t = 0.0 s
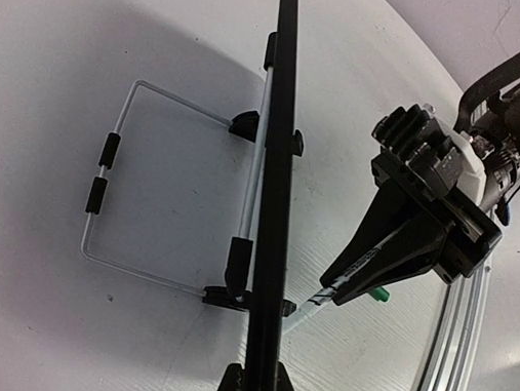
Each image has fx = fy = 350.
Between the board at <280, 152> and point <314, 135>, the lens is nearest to the board at <280, 152>.
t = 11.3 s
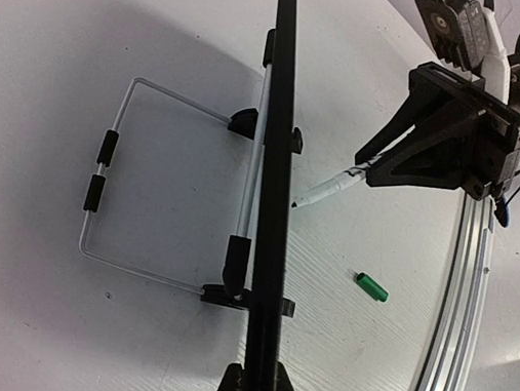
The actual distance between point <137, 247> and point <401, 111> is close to 8 inches.
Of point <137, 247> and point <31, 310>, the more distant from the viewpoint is point <137, 247>.
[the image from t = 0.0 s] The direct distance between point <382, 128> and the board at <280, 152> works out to 3 inches.
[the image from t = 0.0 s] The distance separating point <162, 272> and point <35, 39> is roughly 9 inches.
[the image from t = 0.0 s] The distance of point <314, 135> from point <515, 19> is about 23 inches.
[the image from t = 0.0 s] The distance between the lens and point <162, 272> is 10 inches.
